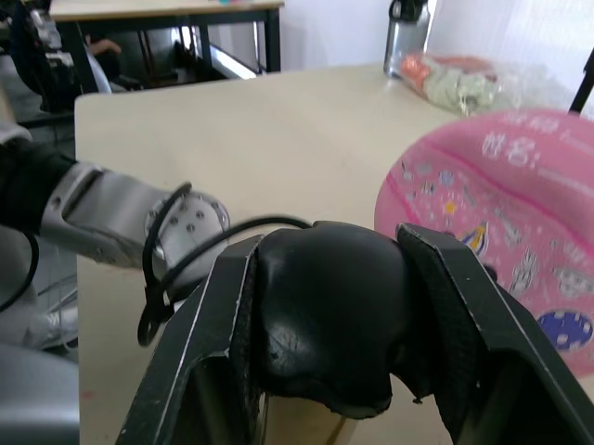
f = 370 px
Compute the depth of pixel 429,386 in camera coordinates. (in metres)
0.067
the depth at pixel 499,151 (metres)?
0.207
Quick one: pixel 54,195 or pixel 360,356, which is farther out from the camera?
pixel 54,195
